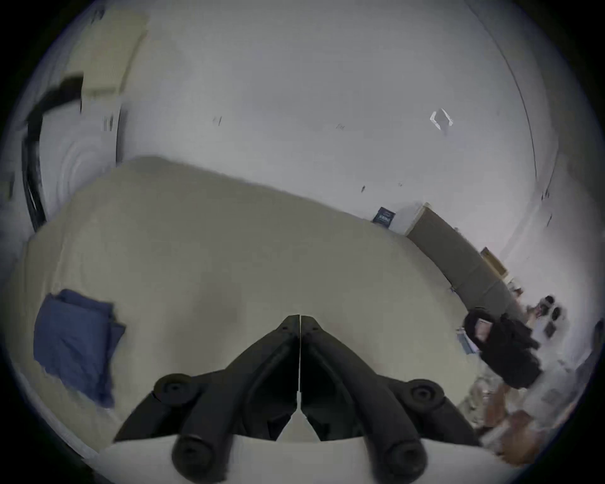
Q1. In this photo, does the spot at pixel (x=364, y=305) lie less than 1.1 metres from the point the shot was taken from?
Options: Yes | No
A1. Yes

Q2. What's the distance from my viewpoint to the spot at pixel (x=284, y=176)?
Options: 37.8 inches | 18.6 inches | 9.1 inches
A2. 37.8 inches

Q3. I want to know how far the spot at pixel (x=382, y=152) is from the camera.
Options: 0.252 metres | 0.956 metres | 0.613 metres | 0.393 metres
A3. 0.956 metres

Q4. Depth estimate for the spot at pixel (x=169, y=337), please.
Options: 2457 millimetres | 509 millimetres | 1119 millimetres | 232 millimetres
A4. 232 millimetres

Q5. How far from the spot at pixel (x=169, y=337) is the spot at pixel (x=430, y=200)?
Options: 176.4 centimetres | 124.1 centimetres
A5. 176.4 centimetres

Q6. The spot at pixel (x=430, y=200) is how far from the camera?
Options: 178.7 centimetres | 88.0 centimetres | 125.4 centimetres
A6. 125.4 centimetres

